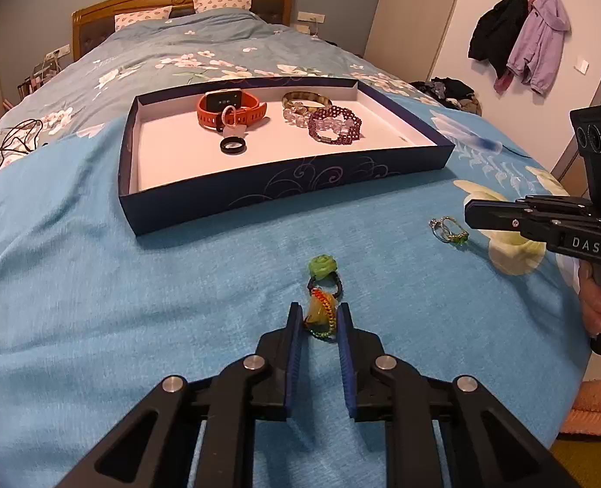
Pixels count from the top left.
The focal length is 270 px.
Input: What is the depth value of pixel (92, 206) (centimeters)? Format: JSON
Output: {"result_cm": 15.1}
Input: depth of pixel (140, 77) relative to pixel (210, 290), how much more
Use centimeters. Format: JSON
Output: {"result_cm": 30.5}
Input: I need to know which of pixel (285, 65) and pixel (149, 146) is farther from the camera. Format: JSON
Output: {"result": "pixel (285, 65)"}
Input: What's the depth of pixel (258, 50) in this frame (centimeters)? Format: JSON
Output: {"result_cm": 89.6}
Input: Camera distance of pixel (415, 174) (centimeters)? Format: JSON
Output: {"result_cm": 23.5}
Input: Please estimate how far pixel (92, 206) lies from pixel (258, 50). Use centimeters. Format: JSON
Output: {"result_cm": 108.1}
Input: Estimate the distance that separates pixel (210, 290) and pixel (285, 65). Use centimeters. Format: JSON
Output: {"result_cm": 92.1}
